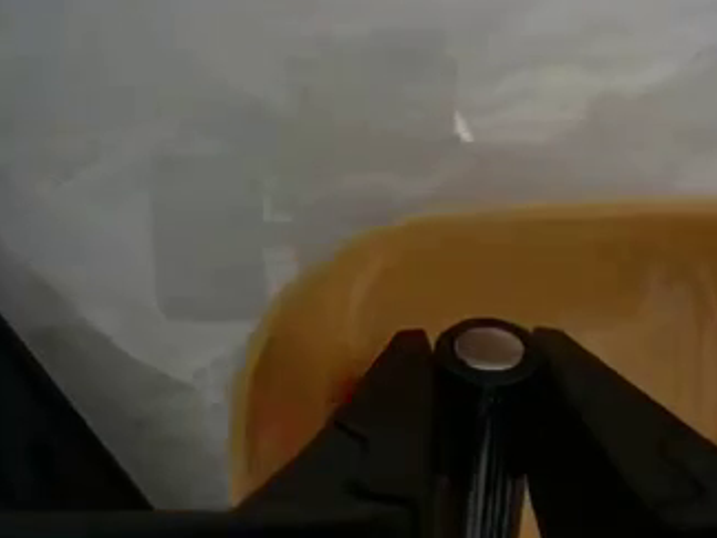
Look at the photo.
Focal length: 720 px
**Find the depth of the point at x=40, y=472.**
0.146 metres

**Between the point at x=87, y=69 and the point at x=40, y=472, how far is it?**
0.080 metres

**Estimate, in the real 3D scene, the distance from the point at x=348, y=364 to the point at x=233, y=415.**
0.027 metres

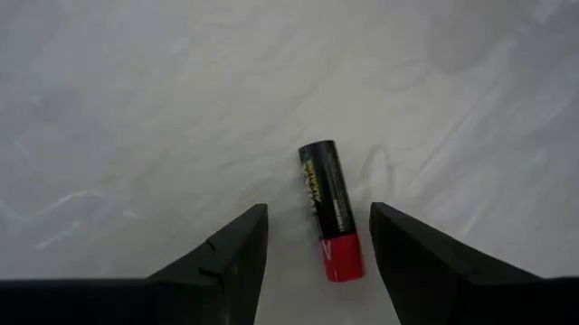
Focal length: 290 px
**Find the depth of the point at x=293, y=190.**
0.119 metres

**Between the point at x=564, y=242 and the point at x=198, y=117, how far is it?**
0.163 metres

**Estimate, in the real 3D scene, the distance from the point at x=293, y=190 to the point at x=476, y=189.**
0.078 metres

